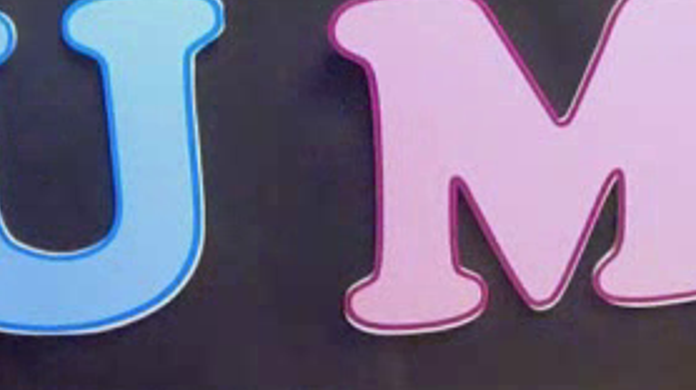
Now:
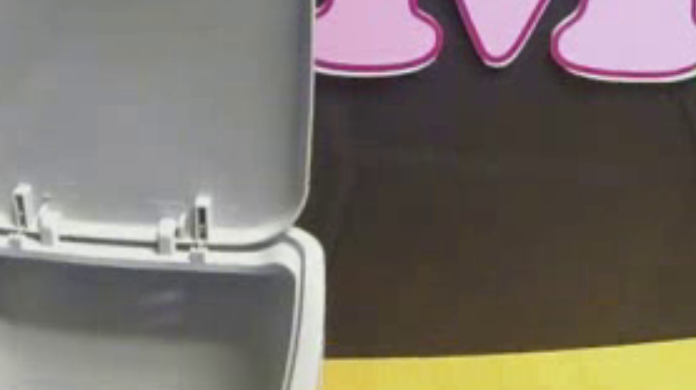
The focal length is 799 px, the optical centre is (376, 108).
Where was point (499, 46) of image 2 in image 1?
[542, 290]
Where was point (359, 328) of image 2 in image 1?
out of view
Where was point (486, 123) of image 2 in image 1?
[539, 357]
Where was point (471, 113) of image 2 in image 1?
[524, 351]
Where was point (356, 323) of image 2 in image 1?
out of view
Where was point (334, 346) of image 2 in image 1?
out of view
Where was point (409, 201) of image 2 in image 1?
out of view
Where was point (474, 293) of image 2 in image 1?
out of view
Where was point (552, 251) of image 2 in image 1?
out of view
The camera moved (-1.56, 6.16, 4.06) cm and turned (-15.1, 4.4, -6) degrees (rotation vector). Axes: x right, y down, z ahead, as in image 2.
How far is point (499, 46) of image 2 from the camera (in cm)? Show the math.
Match in image 1: (542, 290)
Lens distortion: too large to triangulate
Estimated depth: about 62.4 cm
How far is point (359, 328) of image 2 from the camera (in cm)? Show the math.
Match in image 1: out of view, so can't triangulate
Estimated depth: about 70.8 cm
